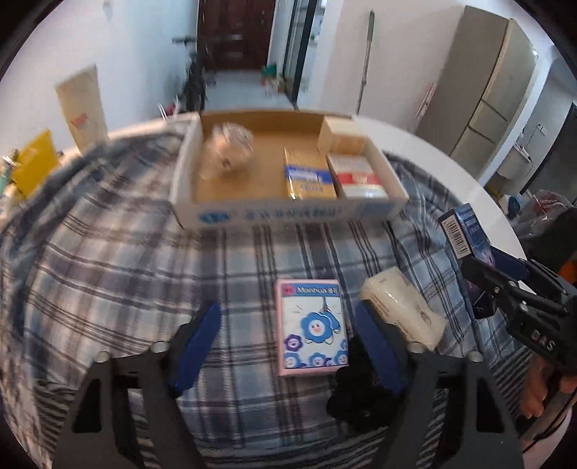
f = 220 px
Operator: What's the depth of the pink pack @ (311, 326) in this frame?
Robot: approx. 6in
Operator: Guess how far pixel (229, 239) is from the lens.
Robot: approx. 8in
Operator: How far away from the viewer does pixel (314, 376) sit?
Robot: approx. 6in
